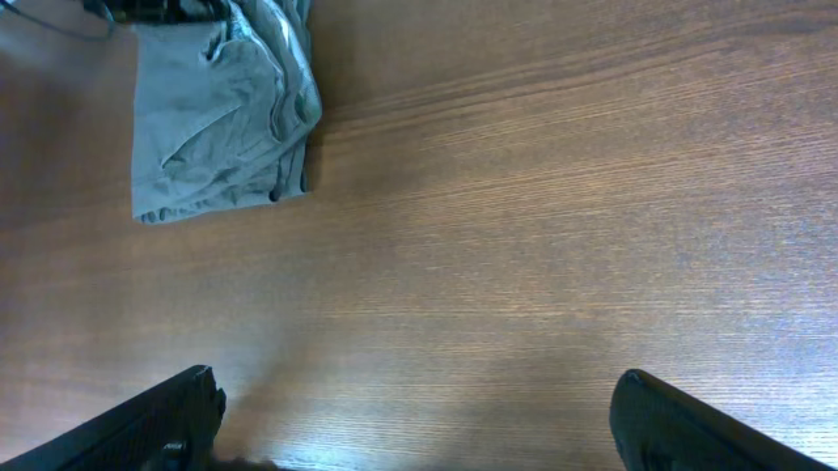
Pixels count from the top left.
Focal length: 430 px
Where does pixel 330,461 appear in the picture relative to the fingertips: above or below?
below
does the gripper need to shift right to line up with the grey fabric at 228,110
no
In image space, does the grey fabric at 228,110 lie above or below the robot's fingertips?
above
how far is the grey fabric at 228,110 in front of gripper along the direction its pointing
about 0.379 m
